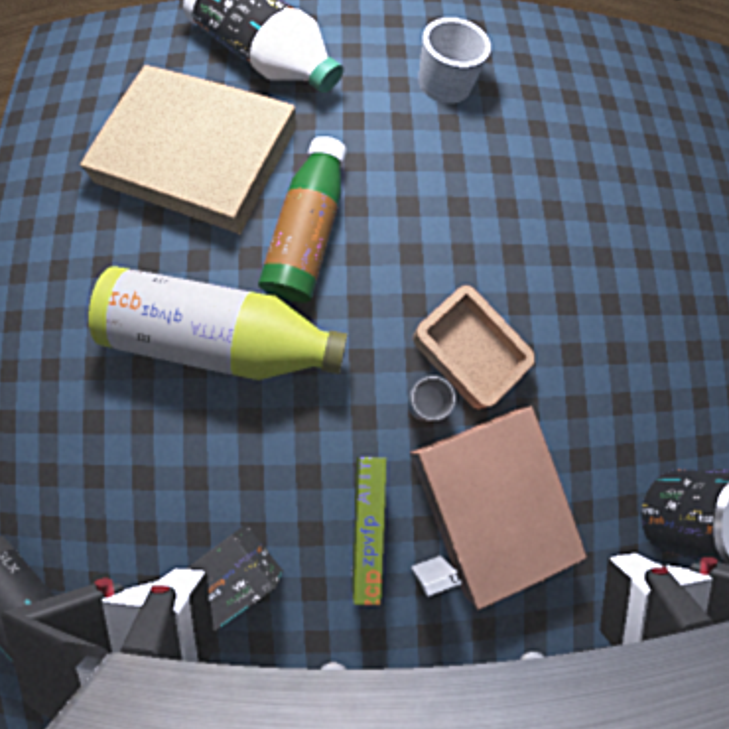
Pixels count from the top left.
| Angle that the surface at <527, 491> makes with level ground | 0 deg |
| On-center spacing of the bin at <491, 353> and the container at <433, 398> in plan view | 5.5 cm |
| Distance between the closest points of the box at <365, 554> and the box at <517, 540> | 2.3 cm |
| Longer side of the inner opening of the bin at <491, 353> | 6.8 cm |
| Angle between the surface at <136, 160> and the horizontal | 0 deg |
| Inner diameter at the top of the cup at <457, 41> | 5.2 cm |
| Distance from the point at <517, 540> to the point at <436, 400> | 12.2 cm |
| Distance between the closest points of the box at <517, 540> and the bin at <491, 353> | 1.2 cm |
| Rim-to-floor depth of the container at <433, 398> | 3.2 cm |
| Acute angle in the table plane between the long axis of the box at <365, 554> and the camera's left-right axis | 87 deg |
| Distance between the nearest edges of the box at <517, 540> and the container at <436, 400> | 1.6 cm |
